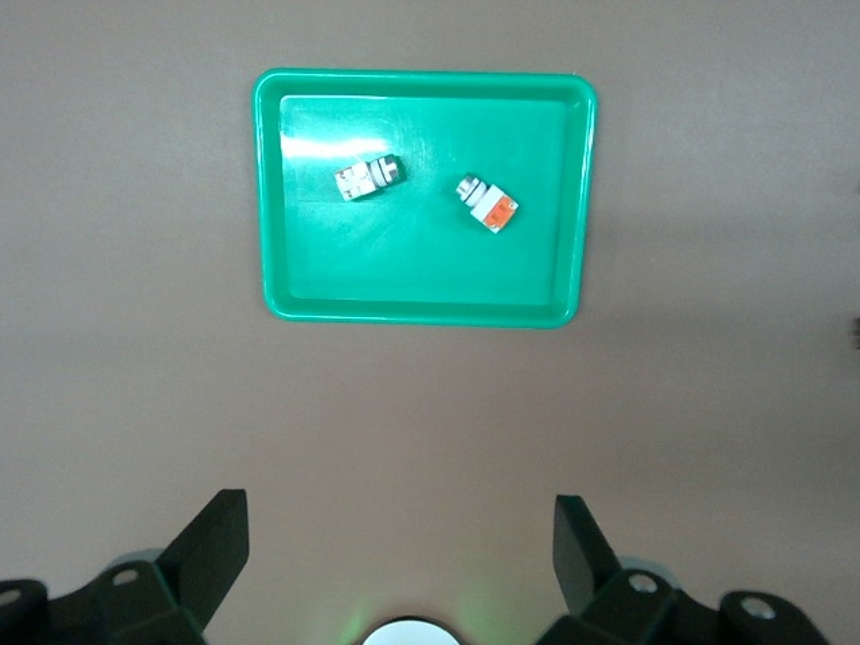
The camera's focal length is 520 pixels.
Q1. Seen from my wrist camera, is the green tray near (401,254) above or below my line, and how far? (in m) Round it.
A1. 0.11 meters up

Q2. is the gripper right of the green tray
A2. yes

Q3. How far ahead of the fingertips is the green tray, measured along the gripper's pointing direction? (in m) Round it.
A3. approx. 0.41 meters

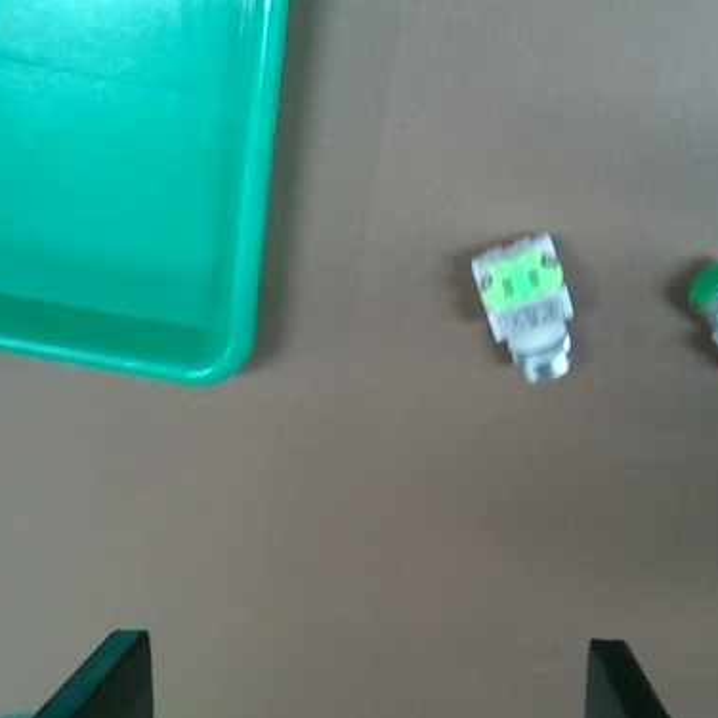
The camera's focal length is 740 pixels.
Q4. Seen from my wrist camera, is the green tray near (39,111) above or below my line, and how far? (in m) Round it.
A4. 0.17 meters up

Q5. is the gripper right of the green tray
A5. yes

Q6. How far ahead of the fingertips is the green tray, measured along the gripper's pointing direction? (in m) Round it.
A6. approx. 0.17 meters

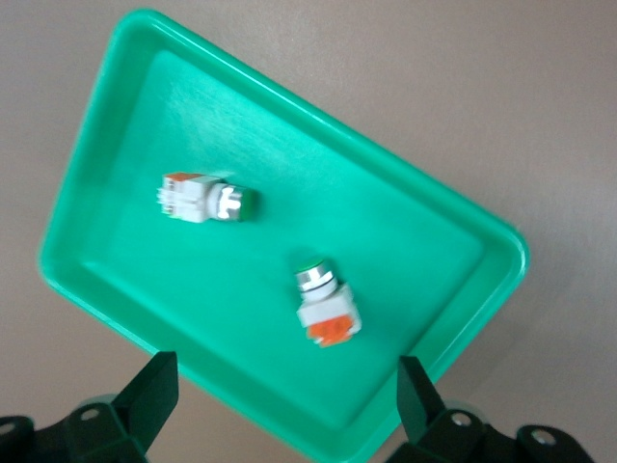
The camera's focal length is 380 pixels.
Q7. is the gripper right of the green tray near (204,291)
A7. yes

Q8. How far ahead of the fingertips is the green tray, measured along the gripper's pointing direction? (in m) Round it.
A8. approx. 0.17 meters

